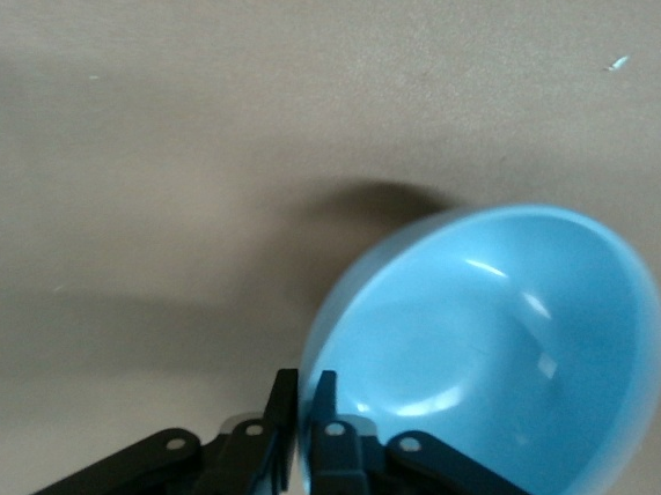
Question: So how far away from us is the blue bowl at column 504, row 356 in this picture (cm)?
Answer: Around 19 centimetres

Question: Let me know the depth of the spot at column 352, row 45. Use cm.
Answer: Around 16 centimetres

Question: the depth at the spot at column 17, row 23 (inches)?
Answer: Around 5 inches

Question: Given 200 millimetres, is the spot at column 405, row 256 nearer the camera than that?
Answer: Yes

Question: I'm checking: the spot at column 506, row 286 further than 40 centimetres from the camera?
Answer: No

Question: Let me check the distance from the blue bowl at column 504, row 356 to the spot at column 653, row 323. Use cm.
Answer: Around 8 centimetres

